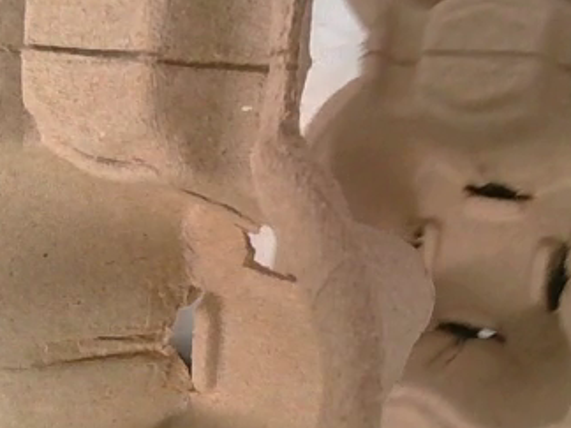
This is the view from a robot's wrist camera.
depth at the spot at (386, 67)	8.0 inches
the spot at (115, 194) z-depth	4.4 inches
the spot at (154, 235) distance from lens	4.6 inches
